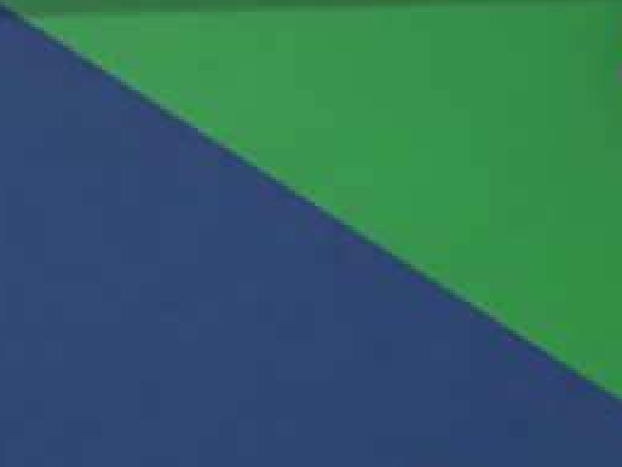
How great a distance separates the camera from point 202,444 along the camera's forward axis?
29.2 cm

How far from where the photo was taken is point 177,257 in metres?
0.266

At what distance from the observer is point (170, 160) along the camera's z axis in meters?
0.255

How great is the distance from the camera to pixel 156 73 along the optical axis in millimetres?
245

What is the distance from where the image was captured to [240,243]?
263 mm

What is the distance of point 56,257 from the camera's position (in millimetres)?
269

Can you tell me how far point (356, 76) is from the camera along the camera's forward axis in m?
0.241
